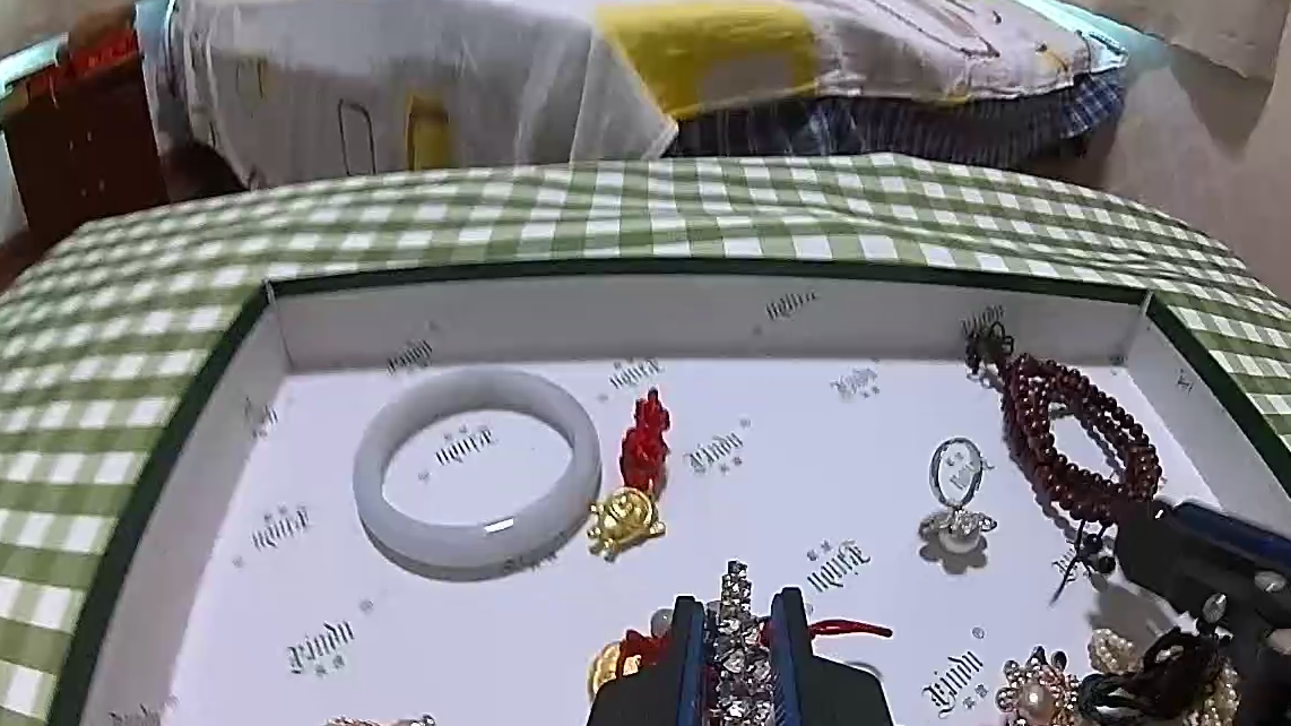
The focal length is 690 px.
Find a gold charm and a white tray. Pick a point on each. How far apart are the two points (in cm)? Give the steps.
Gold charm: at (630, 518), depth ≈ 17.1 cm
White tray: at (277, 480), depth ≈ 17.1 cm
Difference in the image plane ≈ 10.9 cm
Depth difference = 17.1 − 17.1 = 0.0 cm
Total distance = √(difference in the image plane² + depth difference²) = √(10.9² + 0.0²) = 10.9 cm
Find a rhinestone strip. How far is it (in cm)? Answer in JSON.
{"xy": [745, 683], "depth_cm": 12.1}
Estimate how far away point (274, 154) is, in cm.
84.9
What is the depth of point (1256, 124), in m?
1.14
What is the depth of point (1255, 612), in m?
0.11
